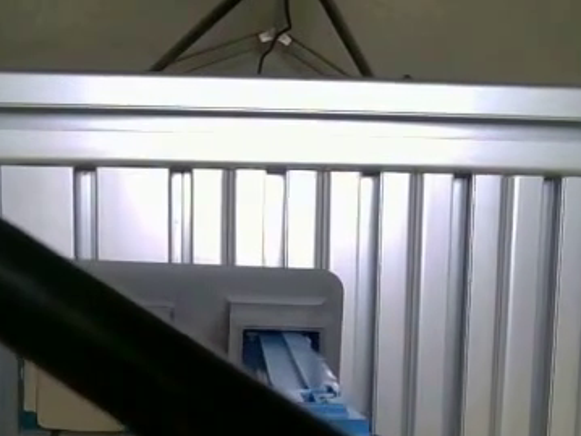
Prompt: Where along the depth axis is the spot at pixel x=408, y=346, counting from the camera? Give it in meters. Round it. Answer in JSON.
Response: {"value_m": 0.28}

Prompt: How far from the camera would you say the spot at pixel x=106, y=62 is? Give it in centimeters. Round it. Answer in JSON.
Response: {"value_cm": 110}

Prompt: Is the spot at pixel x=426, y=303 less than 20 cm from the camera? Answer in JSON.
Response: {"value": false}

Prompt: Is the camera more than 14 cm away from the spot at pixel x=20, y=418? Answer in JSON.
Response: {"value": true}

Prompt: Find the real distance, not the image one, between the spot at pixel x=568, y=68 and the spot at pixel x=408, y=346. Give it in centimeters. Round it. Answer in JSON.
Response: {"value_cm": 106}

